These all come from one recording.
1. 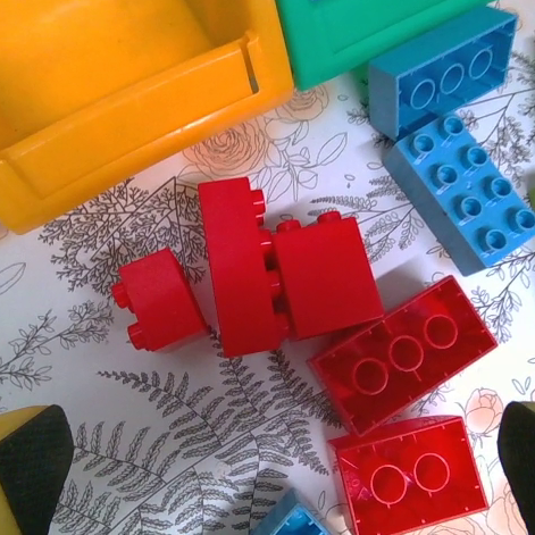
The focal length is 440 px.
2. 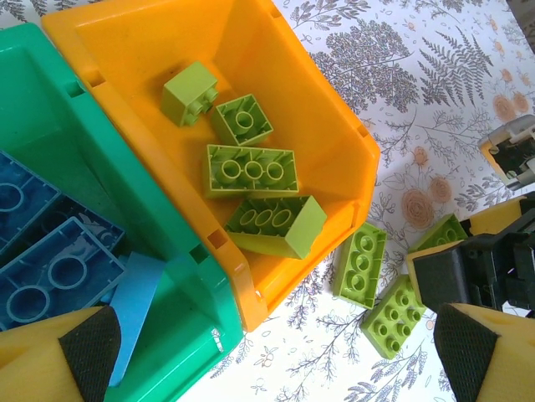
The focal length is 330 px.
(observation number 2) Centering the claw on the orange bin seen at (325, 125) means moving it 3.3cm right and 2.5cm up.
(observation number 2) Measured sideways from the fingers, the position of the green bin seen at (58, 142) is 13.5cm left.
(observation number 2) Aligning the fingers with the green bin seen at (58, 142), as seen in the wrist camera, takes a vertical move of 1.7cm up.
